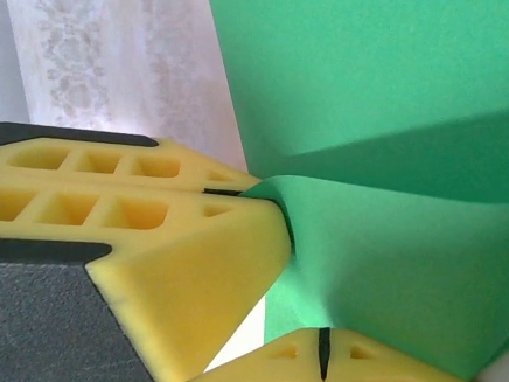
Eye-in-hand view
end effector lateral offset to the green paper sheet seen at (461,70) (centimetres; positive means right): 1.8
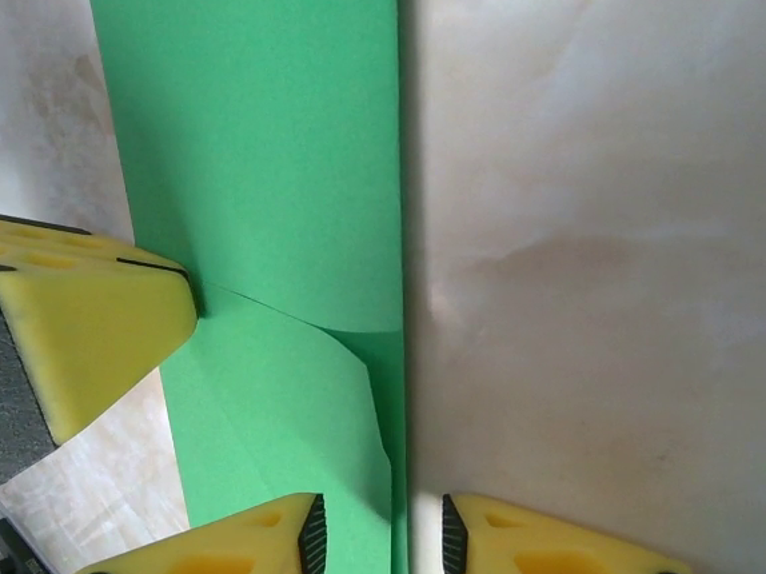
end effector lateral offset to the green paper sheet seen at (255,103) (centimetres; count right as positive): -2.4
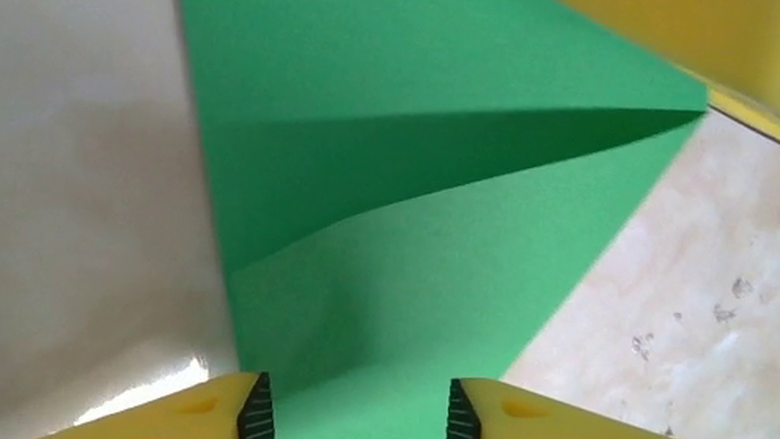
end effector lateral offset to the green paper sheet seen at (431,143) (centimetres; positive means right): 1.4
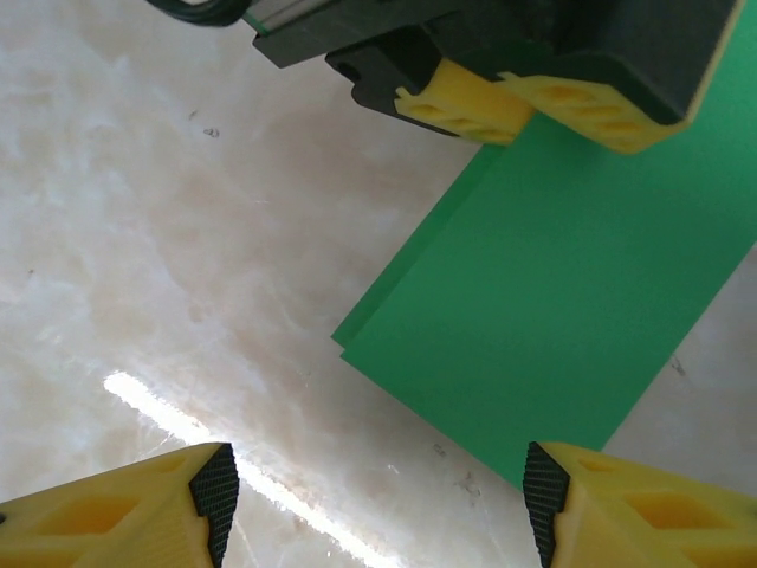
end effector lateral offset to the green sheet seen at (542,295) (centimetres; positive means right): 4.3
